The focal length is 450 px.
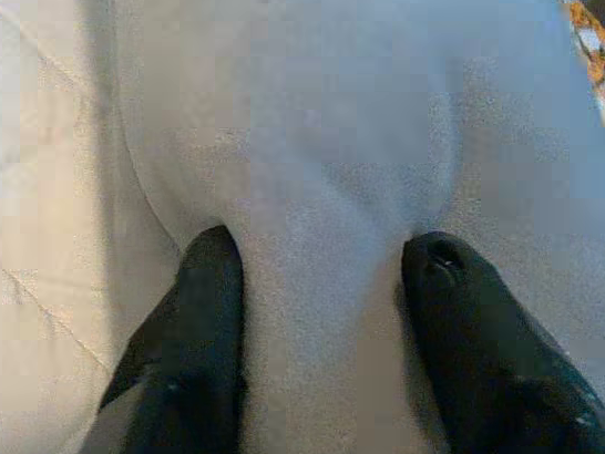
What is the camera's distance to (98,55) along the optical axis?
22.1 cm

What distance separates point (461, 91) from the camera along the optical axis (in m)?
0.105

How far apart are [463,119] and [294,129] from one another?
0.147 feet

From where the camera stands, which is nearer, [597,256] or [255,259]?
[255,259]

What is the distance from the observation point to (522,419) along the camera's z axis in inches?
2.48

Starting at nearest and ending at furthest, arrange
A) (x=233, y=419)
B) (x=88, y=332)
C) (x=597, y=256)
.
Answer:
1. (x=233, y=419)
2. (x=597, y=256)
3. (x=88, y=332)

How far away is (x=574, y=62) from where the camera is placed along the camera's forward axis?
12.2 centimetres

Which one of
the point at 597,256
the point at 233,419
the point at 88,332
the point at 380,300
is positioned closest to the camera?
the point at 233,419

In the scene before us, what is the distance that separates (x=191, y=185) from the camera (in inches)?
3.46

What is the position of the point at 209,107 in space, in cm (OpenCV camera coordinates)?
(-1.8, -2.3, 8.5)

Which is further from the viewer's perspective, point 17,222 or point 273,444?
point 17,222

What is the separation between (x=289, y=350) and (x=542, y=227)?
71 millimetres

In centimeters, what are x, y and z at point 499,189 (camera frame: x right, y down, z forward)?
(4.7, -0.9, 10.8)

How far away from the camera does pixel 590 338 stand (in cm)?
9.8

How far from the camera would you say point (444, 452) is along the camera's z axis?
7.8cm

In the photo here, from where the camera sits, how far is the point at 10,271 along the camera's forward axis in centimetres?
15.2

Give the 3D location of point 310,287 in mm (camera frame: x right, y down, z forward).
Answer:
(1, 10, 78)

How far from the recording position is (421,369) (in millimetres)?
85

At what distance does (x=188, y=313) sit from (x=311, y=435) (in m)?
0.027

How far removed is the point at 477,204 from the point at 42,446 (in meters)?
0.140

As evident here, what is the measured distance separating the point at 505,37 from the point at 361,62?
45 mm

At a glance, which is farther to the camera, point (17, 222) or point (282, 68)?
point (17, 222)

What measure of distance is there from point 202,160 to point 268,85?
1.9cm
